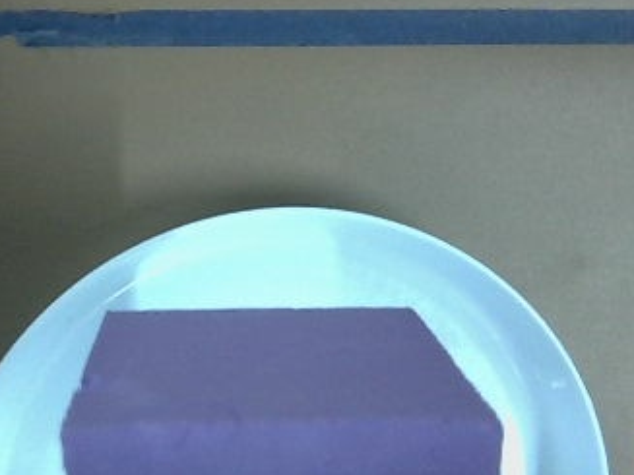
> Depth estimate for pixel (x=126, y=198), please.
Roughly 25.1 cm.
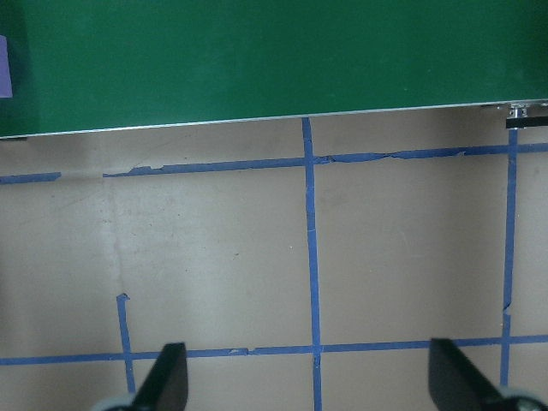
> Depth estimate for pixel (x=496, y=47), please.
Roughly 37.8 cm.
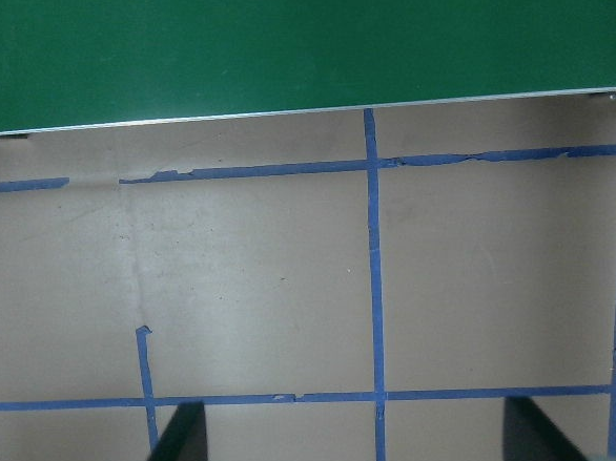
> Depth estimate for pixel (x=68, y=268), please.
Roughly 50.8 cm.
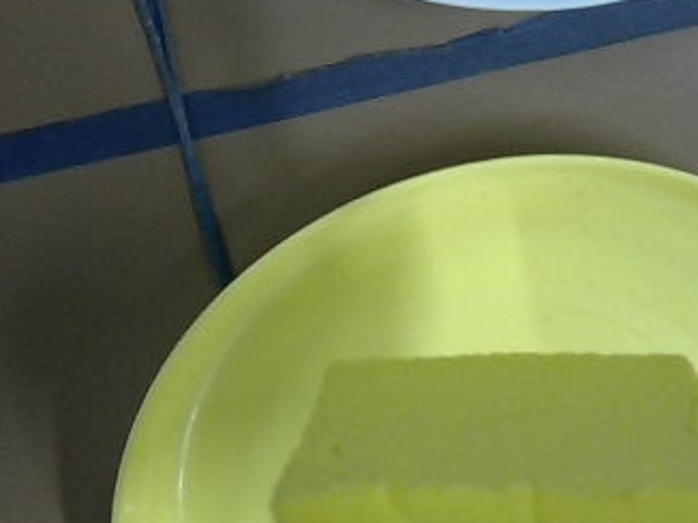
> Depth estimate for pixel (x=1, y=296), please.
Roughly 26.4 cm.
